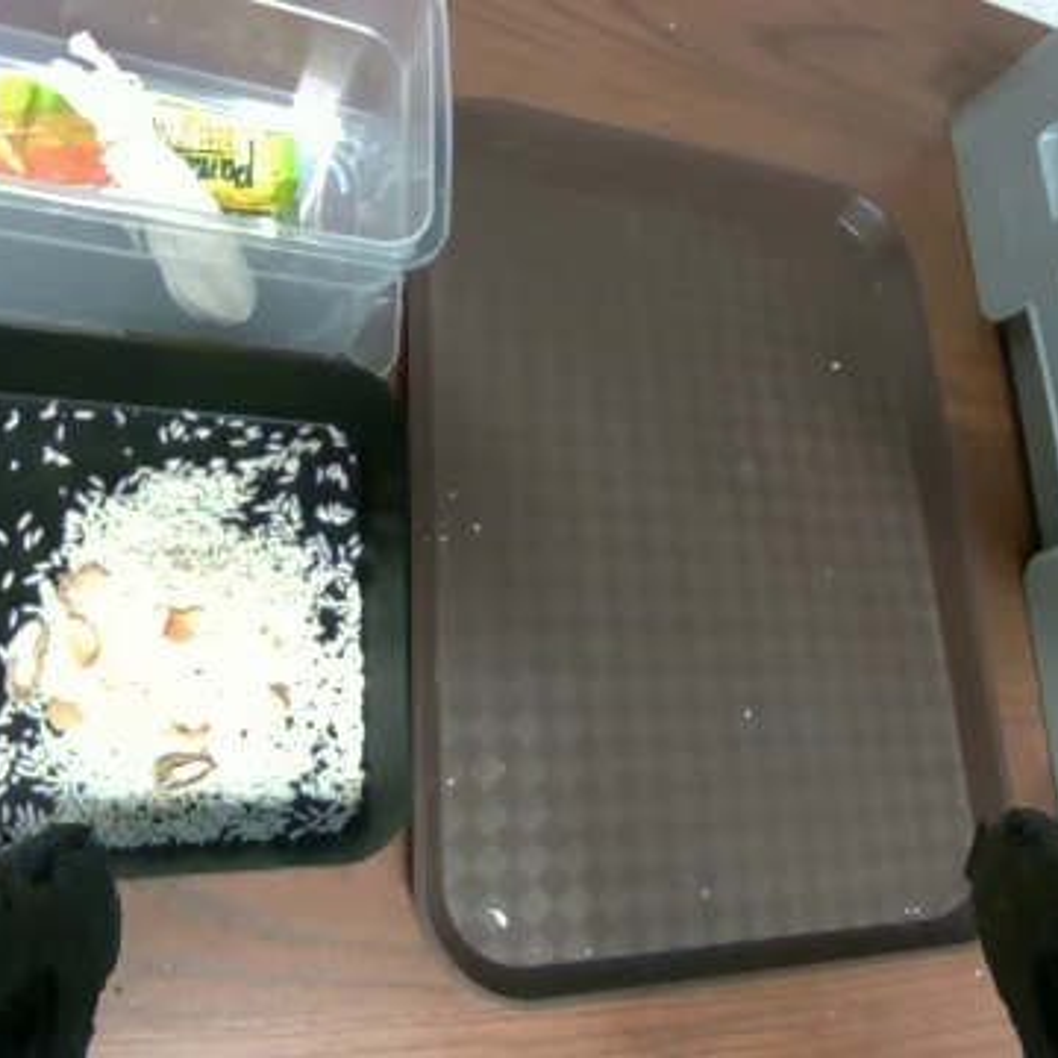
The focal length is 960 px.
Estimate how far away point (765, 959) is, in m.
0.404
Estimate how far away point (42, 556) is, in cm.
34.4
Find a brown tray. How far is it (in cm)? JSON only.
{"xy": [709, 747], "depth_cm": 42.4}
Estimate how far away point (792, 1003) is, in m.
0.408
